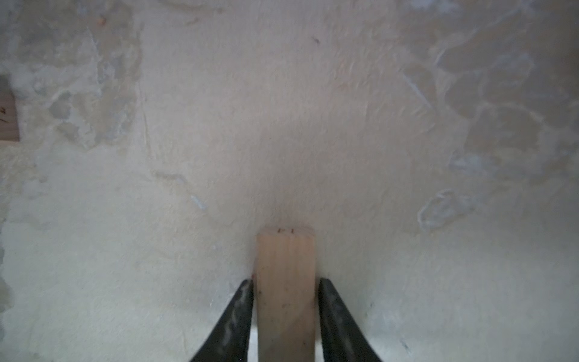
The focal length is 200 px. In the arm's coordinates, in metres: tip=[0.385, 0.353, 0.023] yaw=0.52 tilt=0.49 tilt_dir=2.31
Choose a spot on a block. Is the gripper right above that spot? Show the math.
Block: at (285, 263)
Spot straight below the gripper: (284, 294)
Offset right in the image ≈ 0.002 m
Offset up in the image ≈ 0.017 m
Image right, in the arm's axes = (cos(yaw), sin(yaw)) = (cos(0.52), sin(0.52)) = (0.868, 0.497)
Image up, in the arm's axes = (-sin(yaw), cos(yaw)) = (-0.497, 0.868)
Move = offset right * image right + offset up * image up = 0.002 * (0.868, 0.497) + 0.017 * (-0.497, 0.868) = (-0.007, 0.016) m
New position = tip + move = (0.385, 0.353) + (-0.007, 0.016) = (0.378, 0.369) m
Length of the move = sqrt((-0.007)^2 + 0.016^2) = 0.017 m
Lined up (within 0.02 m)? 0.017 < 0.02, so yes
